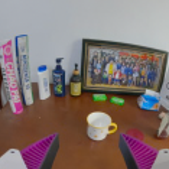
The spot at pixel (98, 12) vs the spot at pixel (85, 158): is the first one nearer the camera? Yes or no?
No.
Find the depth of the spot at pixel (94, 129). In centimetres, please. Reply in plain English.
Looks like 46.5 centimetres.
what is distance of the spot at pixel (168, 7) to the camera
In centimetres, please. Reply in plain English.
Estimated at 63.6 centimetres.
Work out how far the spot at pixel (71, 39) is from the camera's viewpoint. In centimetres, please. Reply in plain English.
The spot at pixel (71, 39) sits about 78.1 centimetres away.
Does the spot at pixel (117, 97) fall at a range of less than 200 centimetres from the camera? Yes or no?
Yes.
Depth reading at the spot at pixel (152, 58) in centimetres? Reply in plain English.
It's 77.0 centimetres away.
